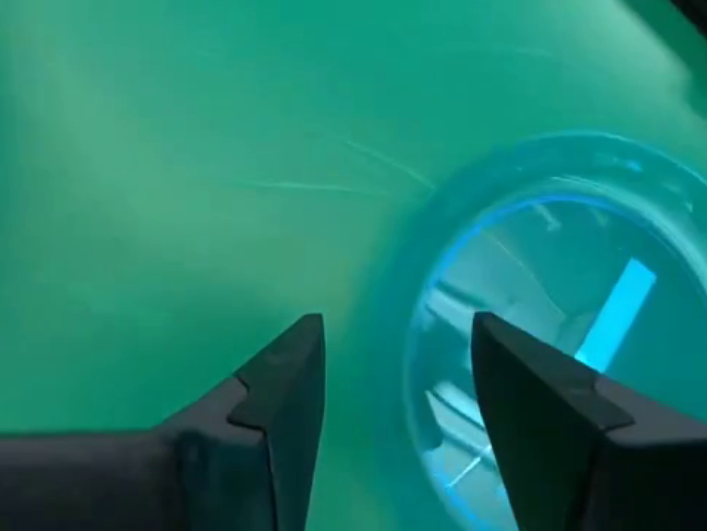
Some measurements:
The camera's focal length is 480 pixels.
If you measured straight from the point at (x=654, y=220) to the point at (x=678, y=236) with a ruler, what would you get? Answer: 1.0 cm.
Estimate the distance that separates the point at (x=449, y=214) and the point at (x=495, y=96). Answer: 4.5 cm.
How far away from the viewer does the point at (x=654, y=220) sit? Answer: 16.5 cm.
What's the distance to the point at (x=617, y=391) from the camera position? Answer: 7.0 cm.
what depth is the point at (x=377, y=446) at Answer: 13.5 cm.
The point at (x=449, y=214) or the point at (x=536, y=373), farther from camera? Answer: The point at (x=449, y=214).
